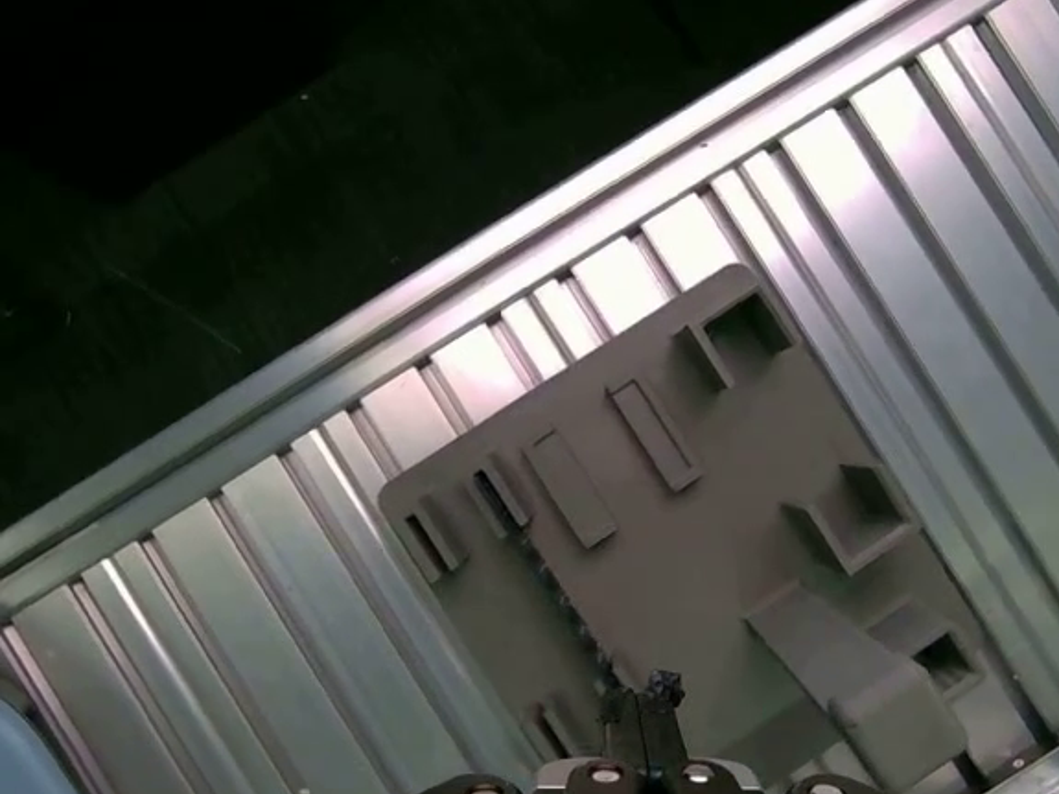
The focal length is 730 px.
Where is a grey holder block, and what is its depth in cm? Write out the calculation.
Position in the image: (886, 704)
Opposite edges: (825, 708), (893, 652)
Apparent span = √((893 - 825)² + (708 - 652)²) = 88 px
Actual span ≈ 2.7 cm
Depth = focal length × actual span / apparent span = 730 × 2.7 / 88 = 22.4 cm
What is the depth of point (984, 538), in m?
0.350
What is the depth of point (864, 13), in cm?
35.1
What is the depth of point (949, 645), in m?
0.310
